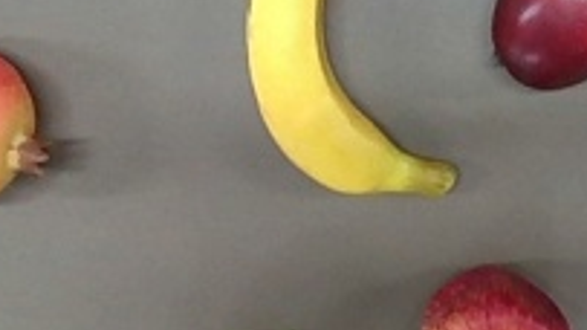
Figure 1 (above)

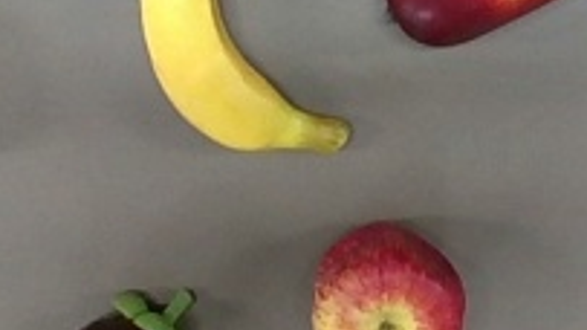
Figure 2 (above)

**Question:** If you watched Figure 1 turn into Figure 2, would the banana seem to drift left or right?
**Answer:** Left

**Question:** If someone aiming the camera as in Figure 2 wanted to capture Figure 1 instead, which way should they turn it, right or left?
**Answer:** Left

